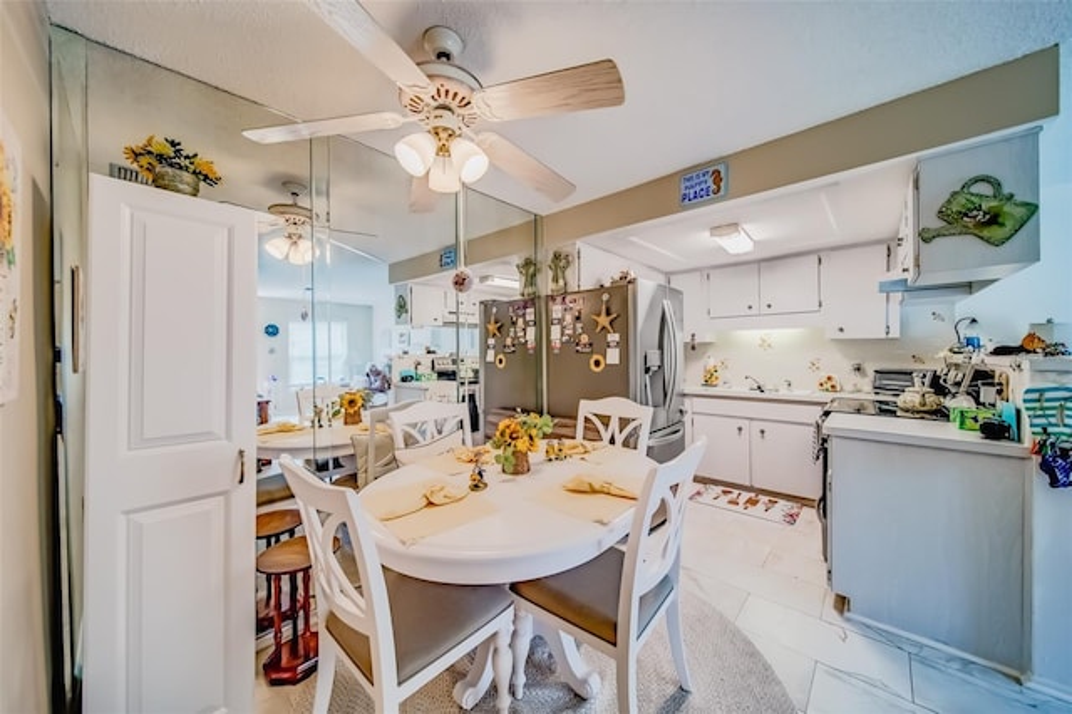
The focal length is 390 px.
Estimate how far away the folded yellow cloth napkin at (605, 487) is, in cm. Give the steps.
Endpoints: (563, 486), (638, 495)
True size ≈ 28.1 cm
Size in the image = √((638 - 563)² + (495 - 486)²) = 76 px
Depth = focal length × true size / size in the image = 390 × 28.1 / 76 = 144.2 cm
